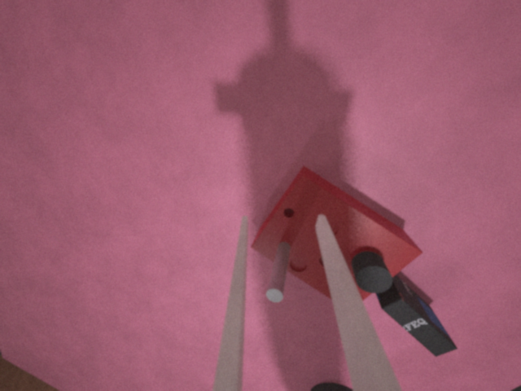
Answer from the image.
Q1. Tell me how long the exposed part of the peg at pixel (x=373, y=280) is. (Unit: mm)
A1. 23

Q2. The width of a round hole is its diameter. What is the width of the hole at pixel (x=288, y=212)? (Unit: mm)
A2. 11

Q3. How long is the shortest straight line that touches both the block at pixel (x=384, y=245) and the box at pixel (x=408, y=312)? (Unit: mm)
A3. 11

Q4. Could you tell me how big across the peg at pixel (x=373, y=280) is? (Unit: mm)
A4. 31

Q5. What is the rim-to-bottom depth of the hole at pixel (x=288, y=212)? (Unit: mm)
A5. 10

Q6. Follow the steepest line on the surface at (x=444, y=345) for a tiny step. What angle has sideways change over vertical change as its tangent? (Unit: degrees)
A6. 90

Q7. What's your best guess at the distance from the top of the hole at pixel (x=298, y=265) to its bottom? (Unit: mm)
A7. 4

